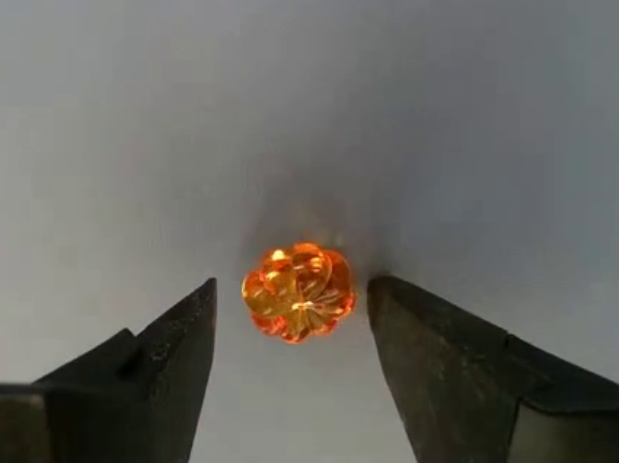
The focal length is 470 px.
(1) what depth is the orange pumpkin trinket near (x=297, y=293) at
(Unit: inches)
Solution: 4.0 inches
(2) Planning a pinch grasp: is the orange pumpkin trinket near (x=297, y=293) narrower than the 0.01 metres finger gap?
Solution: no
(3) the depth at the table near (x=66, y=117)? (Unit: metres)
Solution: 0.113 metres
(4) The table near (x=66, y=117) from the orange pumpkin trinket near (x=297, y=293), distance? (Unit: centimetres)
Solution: 6.9 centimetres
